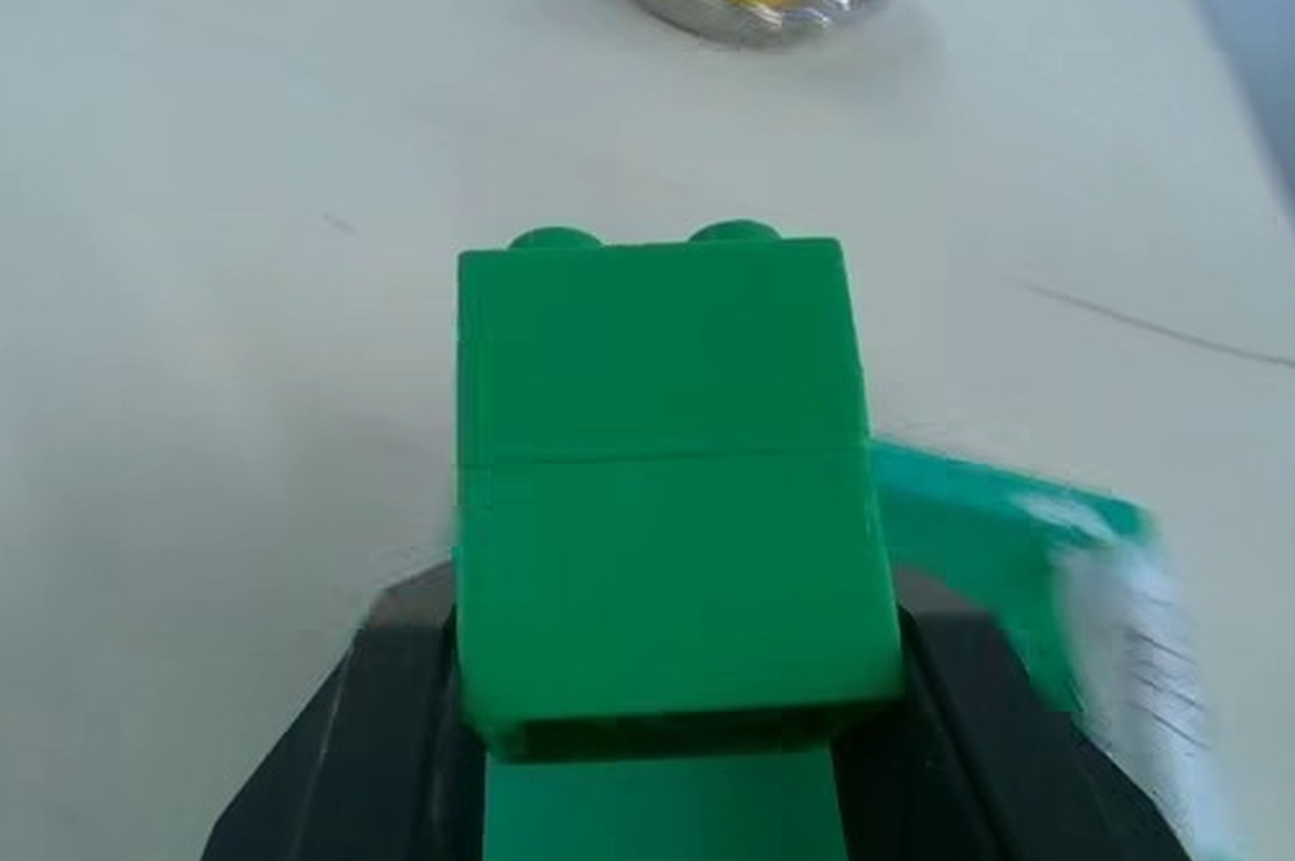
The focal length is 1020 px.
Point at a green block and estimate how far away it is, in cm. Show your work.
Pixel: (715, 344)
Endpoints: (460, 350), (852, 333)
Apparent size = √((852 - 460)² + (350 - 333)²) = 392 px
Real size ≈ 3.2 cm
Distance = focal length × real size / apparent size = 1020 × 3.2 / 392 = 8.3 cm
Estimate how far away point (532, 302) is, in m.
0.084
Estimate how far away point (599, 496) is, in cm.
7.7
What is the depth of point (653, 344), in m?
0.083
